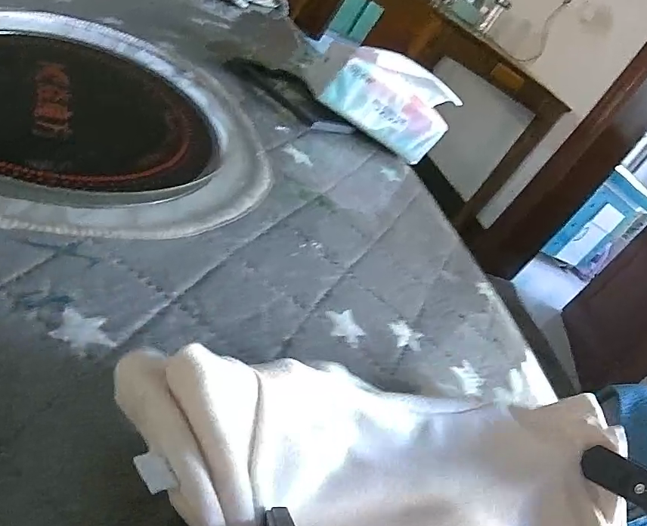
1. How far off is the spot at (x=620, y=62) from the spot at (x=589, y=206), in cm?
98.2
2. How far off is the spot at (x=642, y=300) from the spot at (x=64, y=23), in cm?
233.0
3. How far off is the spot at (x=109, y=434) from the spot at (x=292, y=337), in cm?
11.4
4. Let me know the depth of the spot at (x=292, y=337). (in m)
0.275
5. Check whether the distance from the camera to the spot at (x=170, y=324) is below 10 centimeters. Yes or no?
no
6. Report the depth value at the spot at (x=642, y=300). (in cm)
211.9
